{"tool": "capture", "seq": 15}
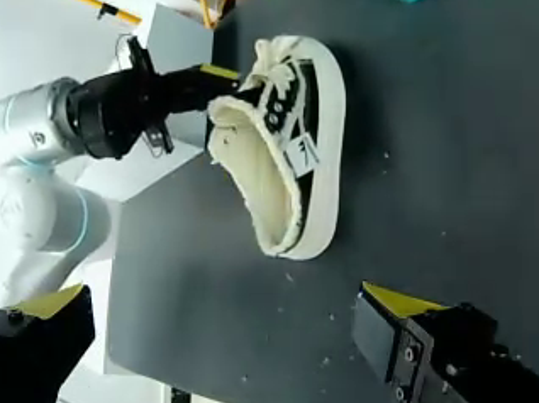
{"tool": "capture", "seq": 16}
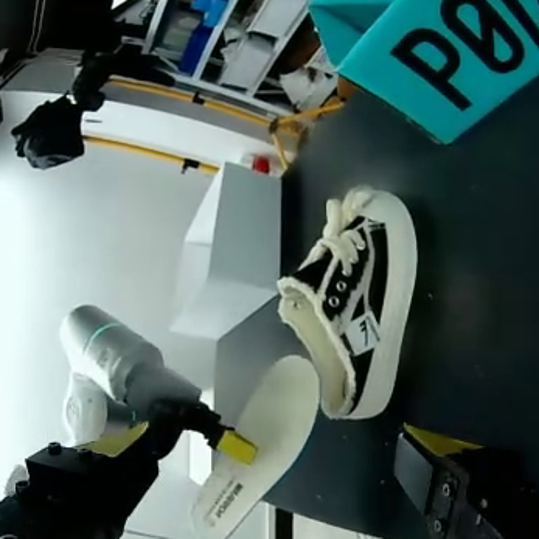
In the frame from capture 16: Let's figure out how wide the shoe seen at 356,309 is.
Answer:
roughly 0.135 meters
